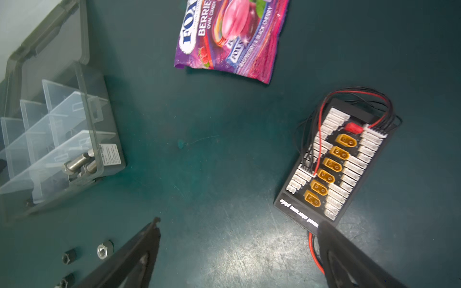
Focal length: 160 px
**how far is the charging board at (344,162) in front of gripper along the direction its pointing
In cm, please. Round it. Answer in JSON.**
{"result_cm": 8}

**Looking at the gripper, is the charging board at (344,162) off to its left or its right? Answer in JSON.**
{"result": "right"}

